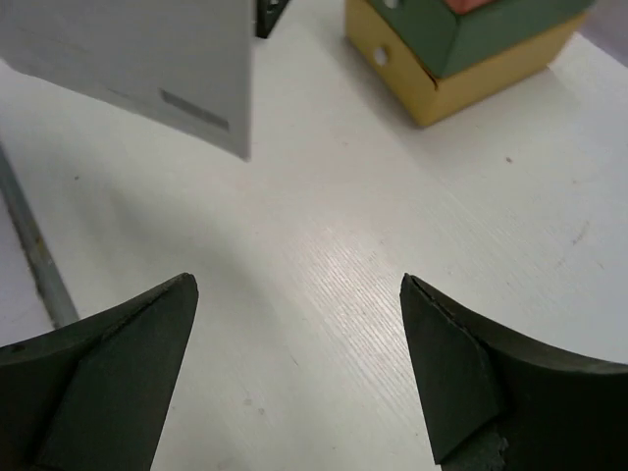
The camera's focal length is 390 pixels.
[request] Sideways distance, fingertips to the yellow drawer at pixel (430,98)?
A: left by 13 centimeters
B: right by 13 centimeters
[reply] B
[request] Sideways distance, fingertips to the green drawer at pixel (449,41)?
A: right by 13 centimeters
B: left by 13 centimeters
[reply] A
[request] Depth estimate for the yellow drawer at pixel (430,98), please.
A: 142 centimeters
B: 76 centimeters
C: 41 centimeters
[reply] C
